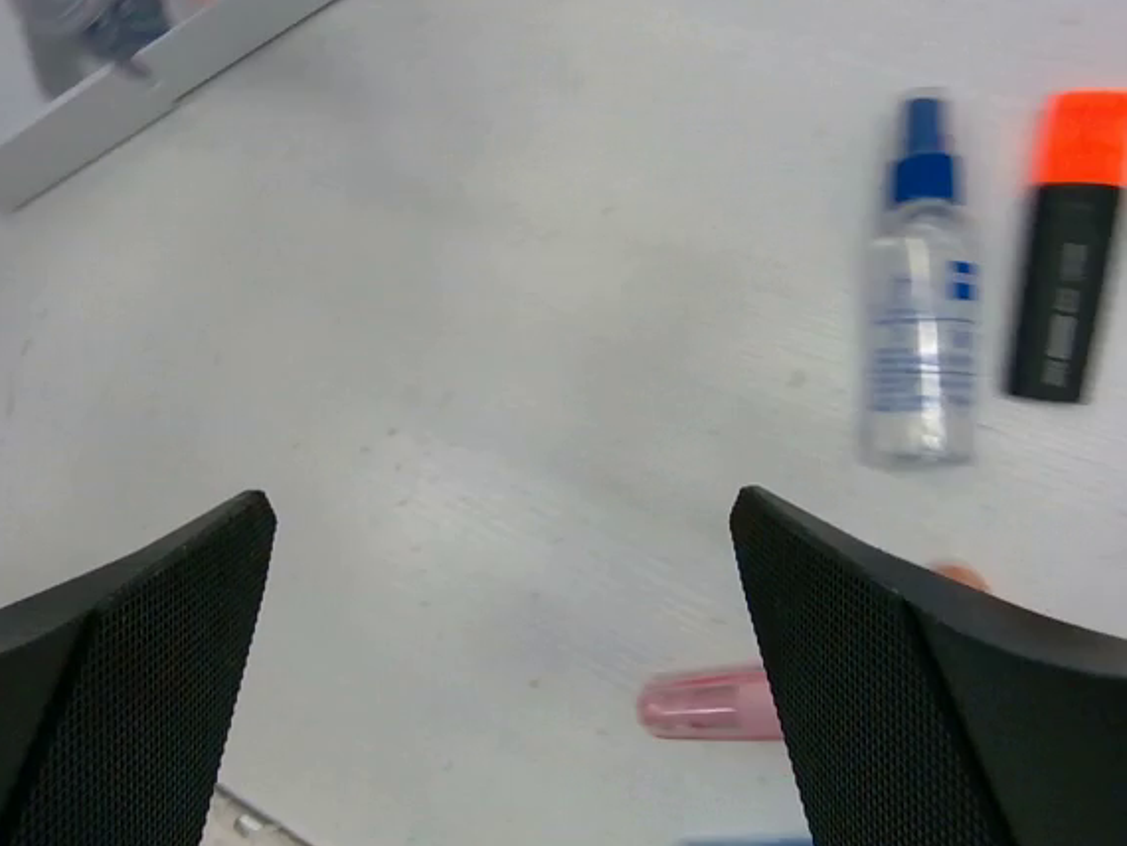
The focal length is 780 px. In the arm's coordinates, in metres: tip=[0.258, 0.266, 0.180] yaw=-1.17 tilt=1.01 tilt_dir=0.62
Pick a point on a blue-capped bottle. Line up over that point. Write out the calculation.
Blue-capped bottle: pixel (920, 319)
Going straight down, the gripper lands at: (648, 482)
Error right in the image ≈ 0.097 m
Error up in the image ≈ 0.055 m
Image right, in the arm's axes = (cos(yaw), sin(yaw)) = (cos(-1.17), sin(-1.17)) = (0.390, -0.921)
Image up, in the arm's axes = (-sin(yaw), cos(yaw)) = (0.921, 0.390)
Move = error right × image right + error up × image up = 0.097 × (0.390, -0.921) + 0.055 × (0.921, 0.390) = (0.088, -0.068) m
New position = tip + move = (0.258, 0.266) + (0.088, -0.068) = (0.346, 0.198) m
Length of the move = √(0.088² + (-0.068)²) = 0.111 m
Lined up before the move (within 0.02 m)? 0.111 ≥ 0.02, so no
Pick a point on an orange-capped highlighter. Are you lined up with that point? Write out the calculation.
Orange-capped highlighter: pixel (1072, 269)
Going straight down, the gripper lands at: (648, 482)
Error right in the image ≈ 0.145 m
Error up in the image ≈ 0.071 m
Image right, in the arm's axes = (cos(yaw), sin(yaw)) = (cos(-1.17), sin(-1.17)) = (0.390, -0.921)
Image up, in the arm's axes = (-sin(yaw), cos(yaw)) = (0.921, 0.390)
Move = error right × image right + error up × image up = 0.145 × (0.390, -0.921) + 0.071 × (0.921, 0.390) = (0.122, -0.106) m
New position = tip + move = (0.258, 0.266) + (0.122, -0.106) = (0.380, 0.160) m
Length of the move = √(0.122² + (-0.106)²) = 0.162 m
Lined up (within 0.02 m)? 0.162 ≥ 0.02, so no
